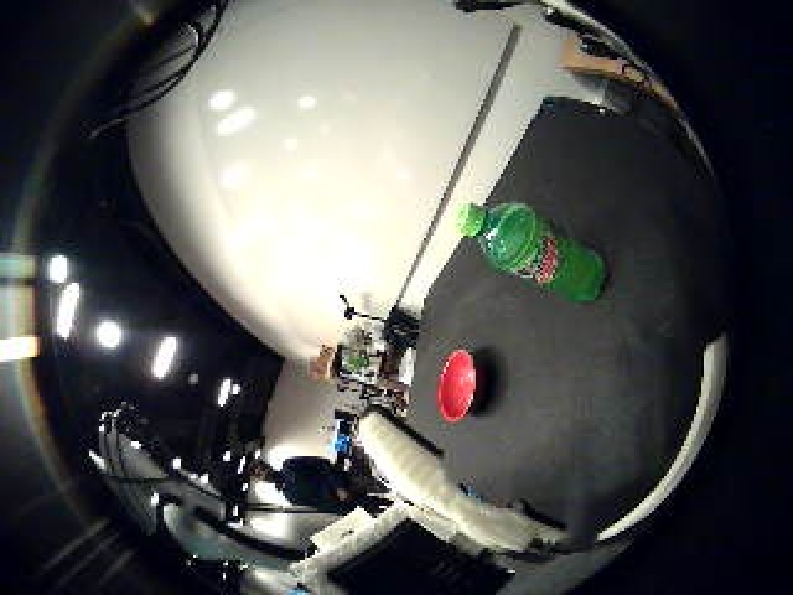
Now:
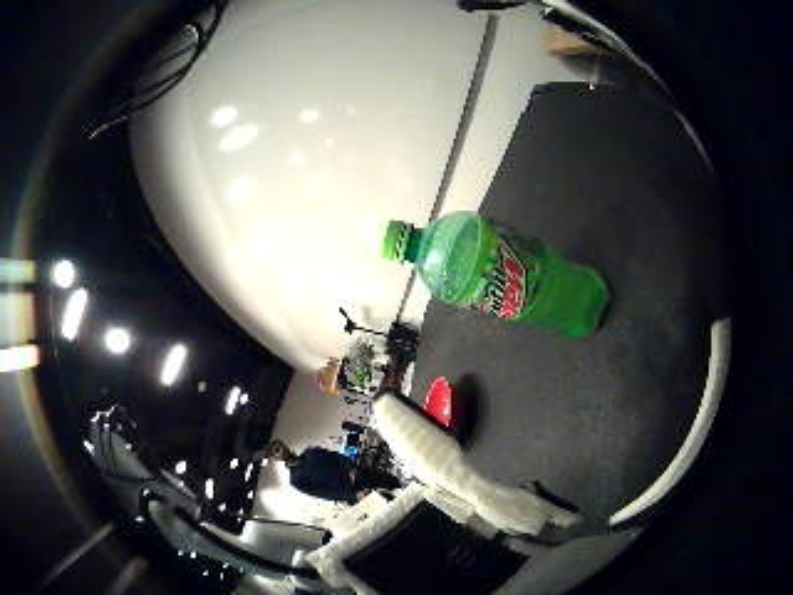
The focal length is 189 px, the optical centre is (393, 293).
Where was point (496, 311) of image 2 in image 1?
[538, 274]
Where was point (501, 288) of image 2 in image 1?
[544, 256]
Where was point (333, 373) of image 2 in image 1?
[327, 360]
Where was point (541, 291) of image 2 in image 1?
[566, 260]
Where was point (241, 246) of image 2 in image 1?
[238, 231]
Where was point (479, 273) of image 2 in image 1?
[534, 243]
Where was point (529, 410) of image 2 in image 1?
[547, 366]
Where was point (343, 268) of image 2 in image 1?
[346, 254]
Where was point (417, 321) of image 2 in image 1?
[416, 306]
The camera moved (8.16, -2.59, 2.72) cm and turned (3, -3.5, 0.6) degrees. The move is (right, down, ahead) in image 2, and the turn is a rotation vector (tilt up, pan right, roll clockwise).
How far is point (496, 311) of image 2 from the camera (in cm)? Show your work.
Match in image 1: (538, 274)
Lens distortion: too large to triangulate
Estimated depth ≈ 12.9 cm
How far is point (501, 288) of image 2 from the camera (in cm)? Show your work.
Match in image 1: (544, 256)
Lens distortion: too large to triangulate
Estimated depth ≈ 11.4 cm
